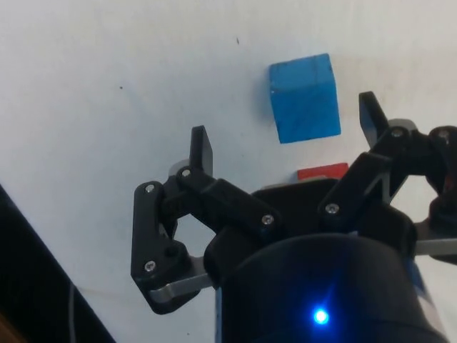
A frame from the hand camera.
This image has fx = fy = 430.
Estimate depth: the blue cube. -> 32.5 cm
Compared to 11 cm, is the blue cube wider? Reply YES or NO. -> NO
